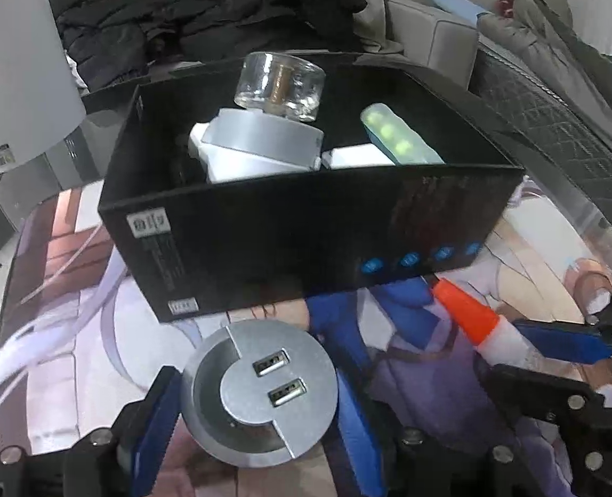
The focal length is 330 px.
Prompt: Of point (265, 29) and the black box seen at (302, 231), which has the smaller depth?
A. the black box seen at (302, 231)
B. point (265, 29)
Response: A

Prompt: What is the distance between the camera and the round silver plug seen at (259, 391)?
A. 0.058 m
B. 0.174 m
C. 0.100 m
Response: C

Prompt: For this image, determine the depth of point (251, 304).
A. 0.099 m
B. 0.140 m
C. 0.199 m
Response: B

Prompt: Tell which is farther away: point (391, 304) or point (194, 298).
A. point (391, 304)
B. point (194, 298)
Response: A

